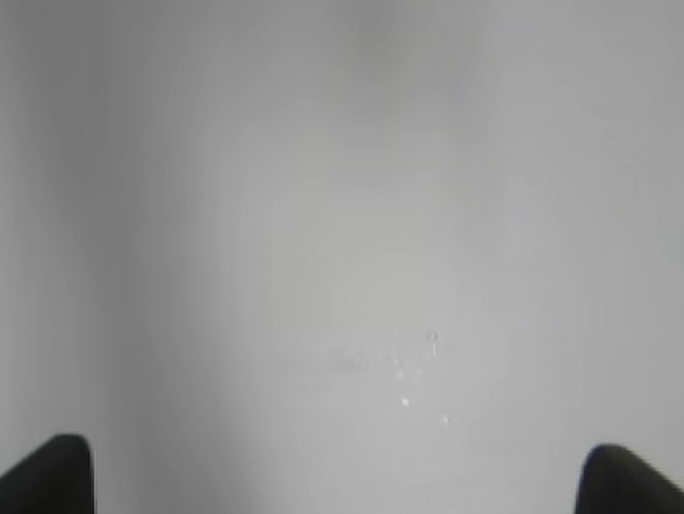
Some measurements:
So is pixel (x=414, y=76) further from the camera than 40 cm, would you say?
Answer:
Nope.
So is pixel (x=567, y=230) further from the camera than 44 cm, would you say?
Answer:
Nope.
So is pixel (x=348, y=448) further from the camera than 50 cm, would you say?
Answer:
Nope.
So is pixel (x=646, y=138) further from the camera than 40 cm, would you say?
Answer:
Nope.
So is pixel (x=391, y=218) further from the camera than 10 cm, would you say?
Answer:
Yep.
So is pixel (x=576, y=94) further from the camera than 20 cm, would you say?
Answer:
Yep.
